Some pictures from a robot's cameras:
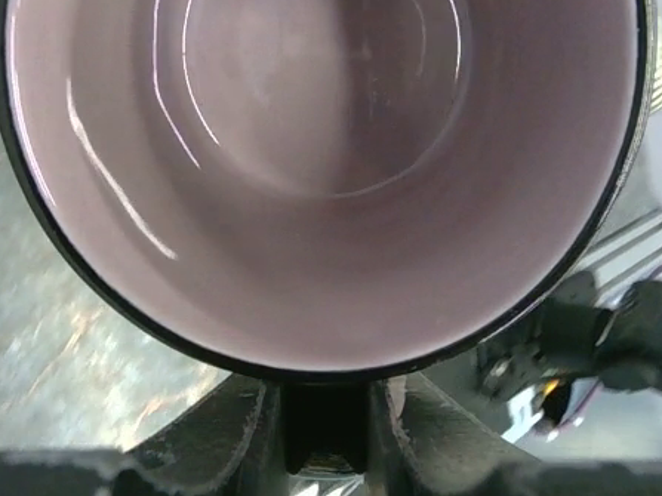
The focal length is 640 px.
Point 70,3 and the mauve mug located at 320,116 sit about 6 centimetres from each other.
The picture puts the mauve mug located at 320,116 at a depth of 14 centimetres.
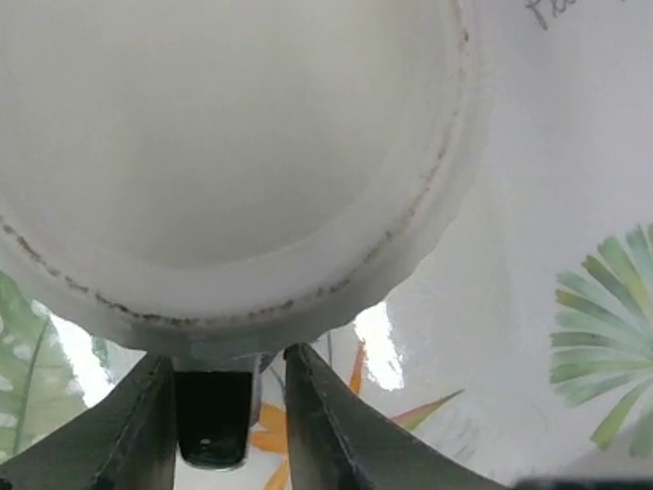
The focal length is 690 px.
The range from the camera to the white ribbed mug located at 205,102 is 10 centimetres.
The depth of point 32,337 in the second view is 19 centimetres.
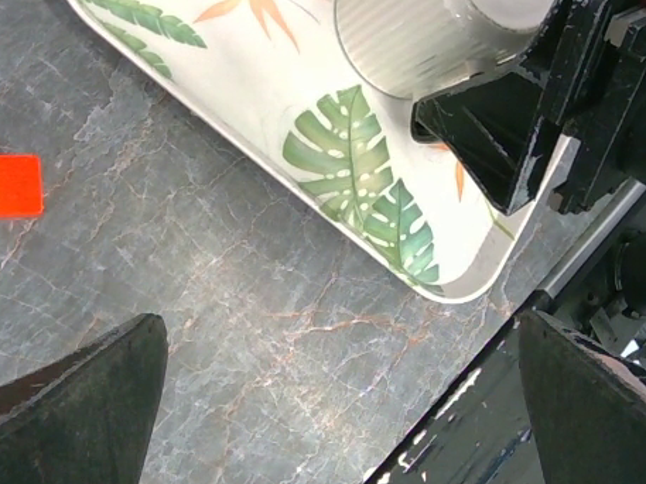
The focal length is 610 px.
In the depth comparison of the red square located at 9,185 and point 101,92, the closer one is the red square located at 9,185.
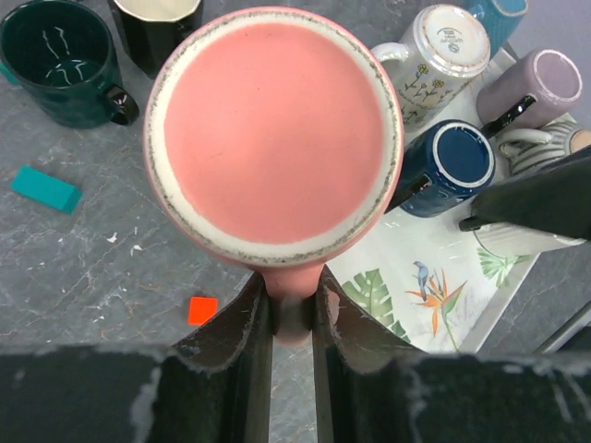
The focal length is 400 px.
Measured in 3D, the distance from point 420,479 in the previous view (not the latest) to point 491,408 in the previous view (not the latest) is 7 centimetres.
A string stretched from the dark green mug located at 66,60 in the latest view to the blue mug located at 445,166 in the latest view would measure 39 centimetres.
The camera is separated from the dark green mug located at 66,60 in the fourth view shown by 40 centimetres.
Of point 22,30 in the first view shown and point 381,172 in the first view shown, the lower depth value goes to point 22,30 in the first view shown.
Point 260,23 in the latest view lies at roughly 9 centimetres from the camera.
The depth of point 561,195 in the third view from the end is 20 centimetres.
